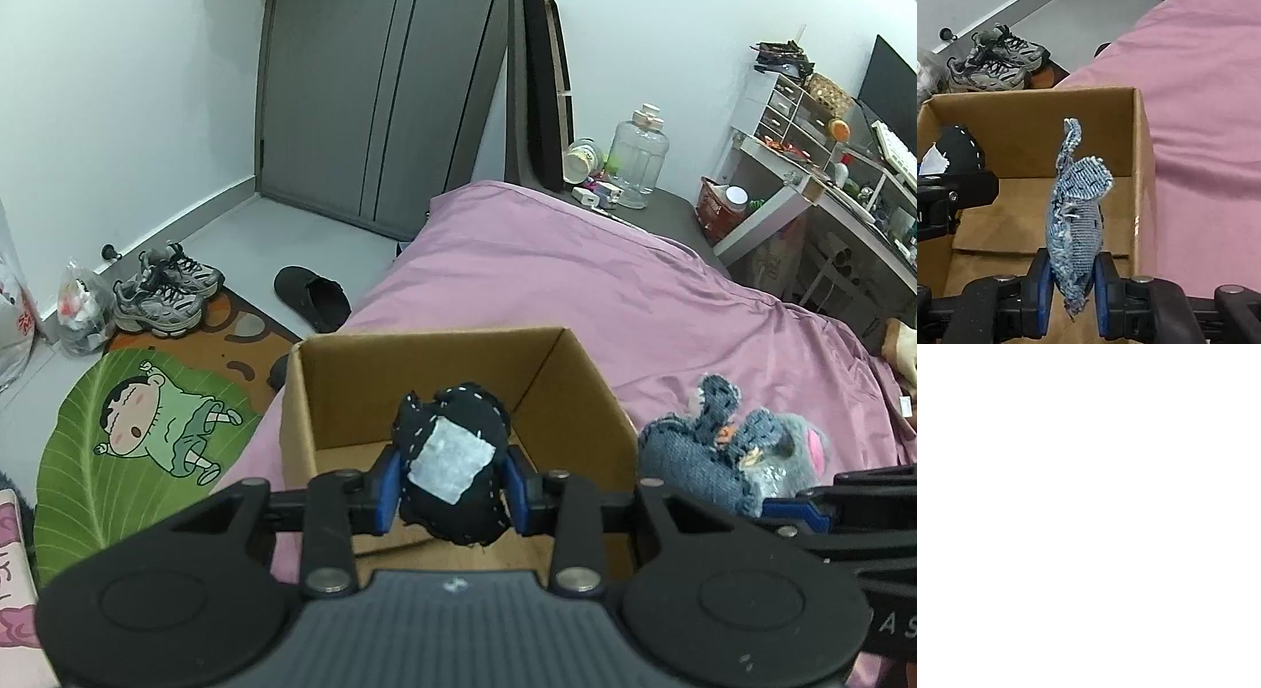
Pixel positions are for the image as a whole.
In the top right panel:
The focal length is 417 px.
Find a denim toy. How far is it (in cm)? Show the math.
Position in the image: (1075, 232)
Edges: (1047, 213), (1102, 223)
Size in pixels = √((1102 - 1047)² + (223 - 213)²) = 56 px
True size ≈ 1.8 cm
Distance = focal length × true size / size in pixels = 417 × 1.8 / 56 = 13.4 cm
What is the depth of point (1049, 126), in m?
0.30
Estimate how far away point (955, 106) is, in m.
0.30
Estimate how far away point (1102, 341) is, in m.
0.25
